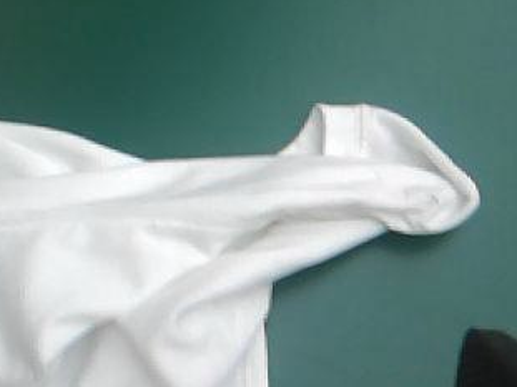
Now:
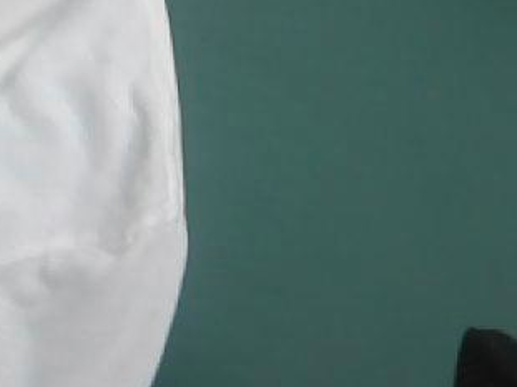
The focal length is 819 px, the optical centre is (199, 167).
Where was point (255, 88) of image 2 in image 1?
out of view
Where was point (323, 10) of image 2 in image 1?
out of view
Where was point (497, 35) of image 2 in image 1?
out of view
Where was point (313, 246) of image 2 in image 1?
out of view
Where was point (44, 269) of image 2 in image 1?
out of view
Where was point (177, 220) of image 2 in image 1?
out of view
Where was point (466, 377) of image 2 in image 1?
on the gripper
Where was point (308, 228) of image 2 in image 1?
out of view
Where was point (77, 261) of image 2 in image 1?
out of view
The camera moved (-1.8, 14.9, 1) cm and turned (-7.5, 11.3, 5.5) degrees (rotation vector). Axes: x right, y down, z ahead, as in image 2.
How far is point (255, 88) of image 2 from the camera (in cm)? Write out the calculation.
Match in image 1: out of view, so can't triangulate
Depth by eye ≈ 38.1 cm
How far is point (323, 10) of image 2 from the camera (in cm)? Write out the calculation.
Match in image 1: out of view, so can't triangulate
Depth by eye ≈ 39.7 cm
